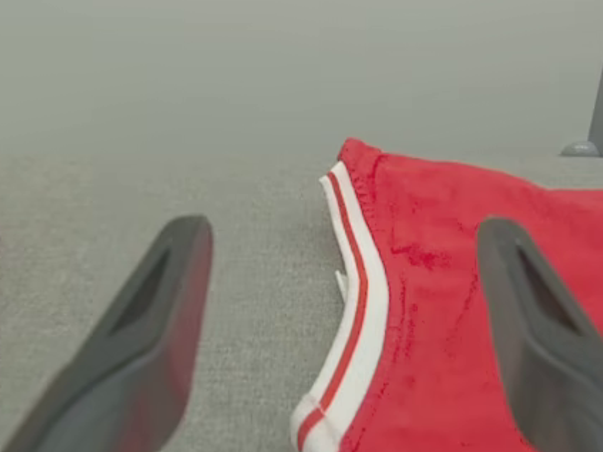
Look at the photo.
farther target (the point at <569, 106>, the point at <271, 243>) ... the point at <569, 106>
lens-to-point at <247, 213> distance ... 36.2 cm
the point at <180, 129>/the point at <228, 422> closer to camera ... the point at <228, 422>
nearest pick (the point at <456, 435>, the point at <173, 198>) ... the point at <456, 435>
Distance (the point at <173, 198>, the point at <569, 106>) ... 47.2 cm
